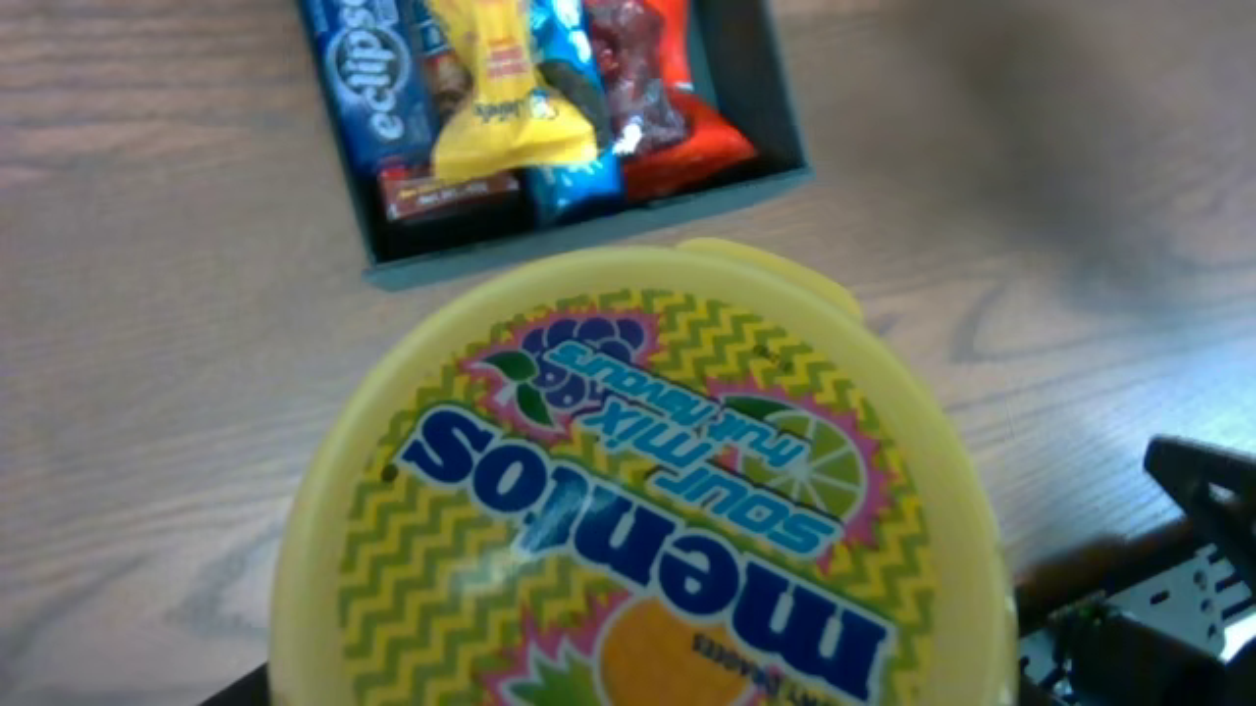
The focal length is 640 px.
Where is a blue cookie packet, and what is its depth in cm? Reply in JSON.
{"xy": [373, 75], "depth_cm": 24.5}
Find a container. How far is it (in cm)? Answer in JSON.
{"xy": [642, 508], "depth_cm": 5.9}
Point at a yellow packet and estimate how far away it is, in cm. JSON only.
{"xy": [517, 128], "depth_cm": 24.9}
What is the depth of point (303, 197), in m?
0.31
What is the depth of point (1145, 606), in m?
0.40
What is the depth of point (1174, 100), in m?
0.43
